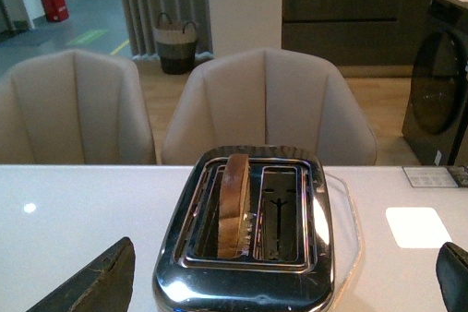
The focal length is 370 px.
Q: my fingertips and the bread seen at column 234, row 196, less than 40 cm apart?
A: yes
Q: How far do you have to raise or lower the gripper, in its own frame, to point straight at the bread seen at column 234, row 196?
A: down by 11.5 cm
